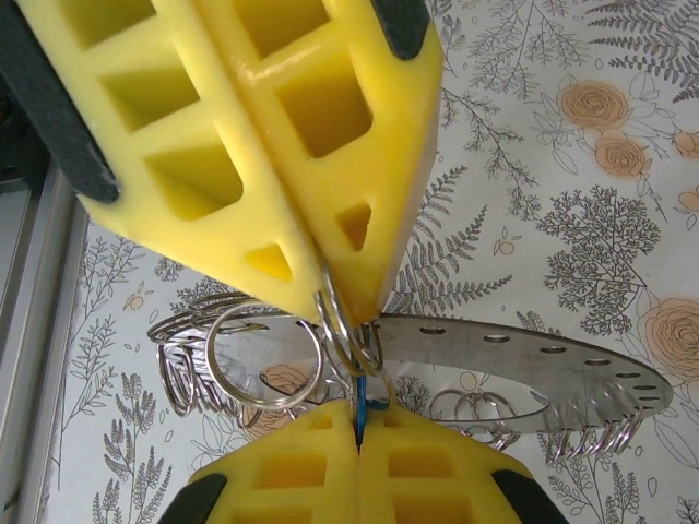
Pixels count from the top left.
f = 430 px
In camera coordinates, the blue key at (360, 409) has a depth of 83 millimetres.
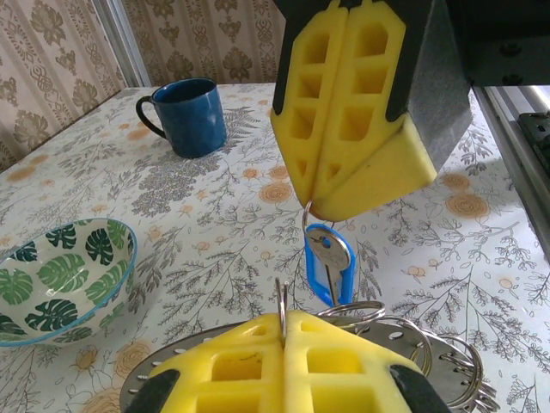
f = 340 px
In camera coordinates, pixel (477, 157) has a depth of 397 millimetres.
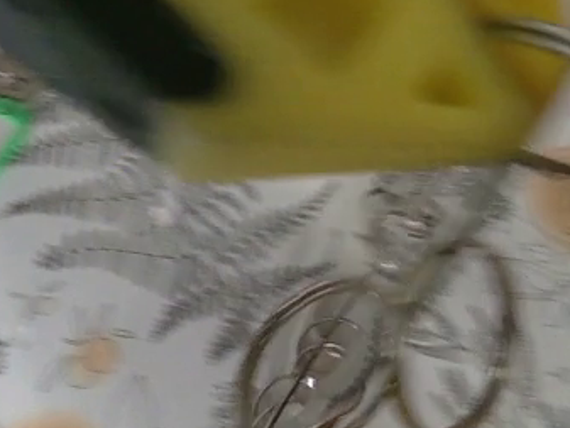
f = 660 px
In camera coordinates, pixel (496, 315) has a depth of 210 millimetres.
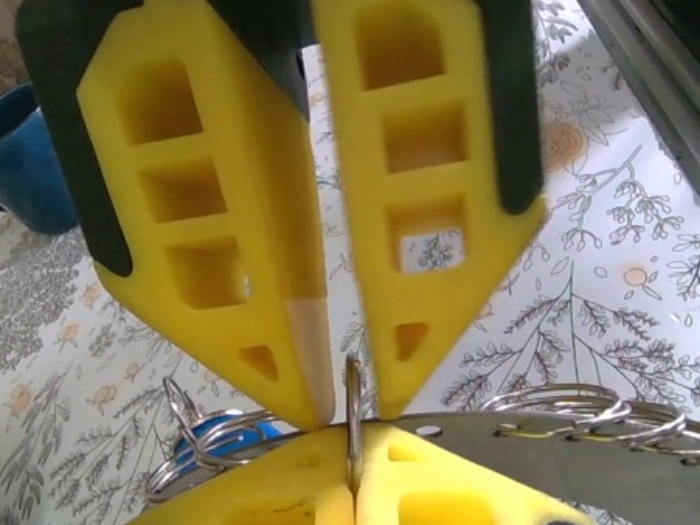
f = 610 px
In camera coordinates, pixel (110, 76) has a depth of 77 millimetres.
